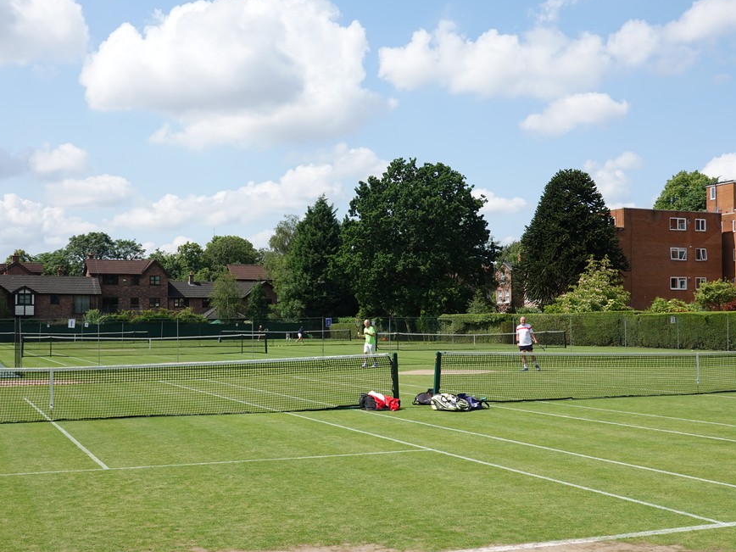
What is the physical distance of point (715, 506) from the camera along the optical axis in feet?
30.5

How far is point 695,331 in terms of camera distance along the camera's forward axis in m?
52.8

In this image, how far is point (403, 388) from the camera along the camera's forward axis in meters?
25.1

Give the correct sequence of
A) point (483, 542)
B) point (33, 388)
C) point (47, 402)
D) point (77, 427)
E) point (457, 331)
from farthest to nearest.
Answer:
point (457, 331)
point (33, 388)
point (47, 402)
point (77, 427)
point (483, 542)

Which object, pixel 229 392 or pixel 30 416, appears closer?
pixel 30 416

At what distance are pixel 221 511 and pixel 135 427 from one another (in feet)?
24.9

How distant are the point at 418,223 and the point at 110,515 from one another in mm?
70703

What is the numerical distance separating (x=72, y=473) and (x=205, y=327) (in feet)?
188

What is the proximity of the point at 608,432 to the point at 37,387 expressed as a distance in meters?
17.3

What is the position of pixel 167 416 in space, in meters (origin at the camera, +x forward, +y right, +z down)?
(18.00, -4.21, 2.95)

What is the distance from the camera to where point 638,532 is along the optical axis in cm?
825

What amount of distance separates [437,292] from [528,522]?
2761 inches

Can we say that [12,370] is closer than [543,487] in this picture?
No

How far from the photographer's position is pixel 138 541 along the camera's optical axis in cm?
804

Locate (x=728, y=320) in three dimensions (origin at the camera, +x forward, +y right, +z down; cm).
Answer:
(5032, 2135, 266)

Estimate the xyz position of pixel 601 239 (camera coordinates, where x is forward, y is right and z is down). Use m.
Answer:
(74.61, 20.45, -3.19)

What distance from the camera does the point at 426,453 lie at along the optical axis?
42.7ft

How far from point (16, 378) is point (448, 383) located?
13660 mm

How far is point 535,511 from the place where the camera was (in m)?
9.11

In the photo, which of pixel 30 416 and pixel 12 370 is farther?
pixel 12 370

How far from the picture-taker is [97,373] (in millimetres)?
31894

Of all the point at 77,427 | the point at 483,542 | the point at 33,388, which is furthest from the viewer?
the point at 33,388

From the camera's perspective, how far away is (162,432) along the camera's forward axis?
15.5 meters
